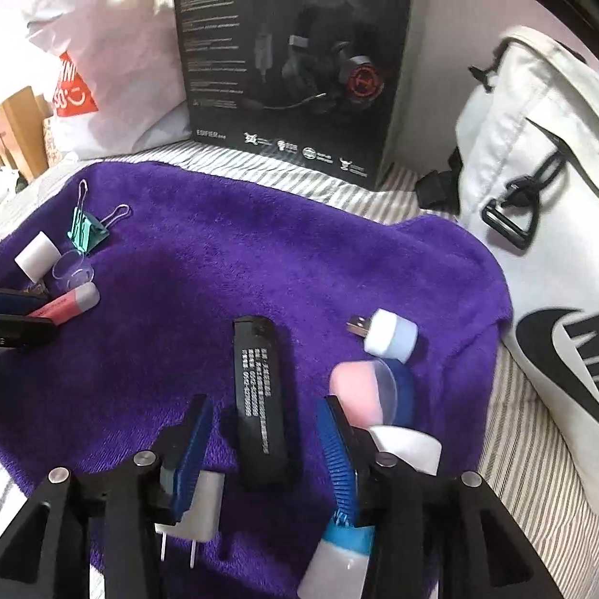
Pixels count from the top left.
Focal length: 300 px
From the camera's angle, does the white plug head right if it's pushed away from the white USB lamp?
no
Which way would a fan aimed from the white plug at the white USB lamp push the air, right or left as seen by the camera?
right
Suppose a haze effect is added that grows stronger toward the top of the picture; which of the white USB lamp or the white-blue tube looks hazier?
the white USB lamp
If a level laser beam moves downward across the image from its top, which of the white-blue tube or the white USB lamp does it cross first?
the white USB lamp
